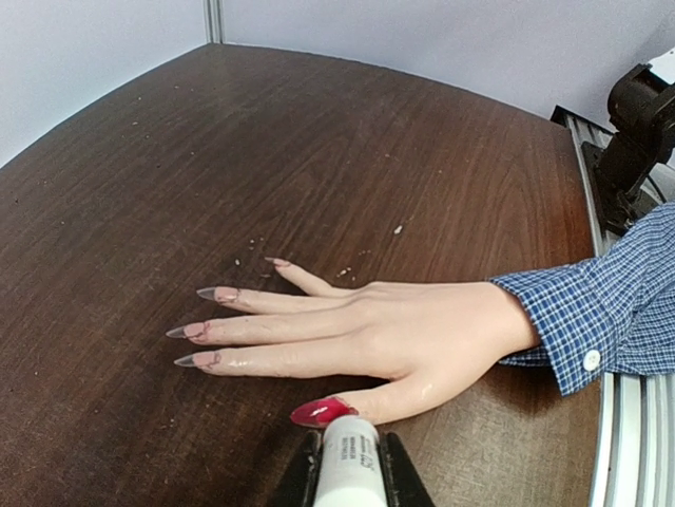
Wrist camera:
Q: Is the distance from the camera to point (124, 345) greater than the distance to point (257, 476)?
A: Yes
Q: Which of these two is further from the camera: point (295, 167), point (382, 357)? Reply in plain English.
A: Looking at point (295, 167) and point (382, 357), the one further back is point (295, 167).
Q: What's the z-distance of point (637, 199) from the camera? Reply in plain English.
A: Seen from the camera, point (637, 199) lies at a depth of 0.330 meters.
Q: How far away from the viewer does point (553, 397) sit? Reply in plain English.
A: Point (553, 397) lies at roughly 0.192 meters from the camera.
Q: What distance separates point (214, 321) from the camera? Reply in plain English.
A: Measured from the camera, point (214, 321) is 0.171 meters away.
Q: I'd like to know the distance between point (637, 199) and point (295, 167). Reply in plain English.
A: As the crow flies, point (637, 199) to point (295, 167) is 0.403 meters.
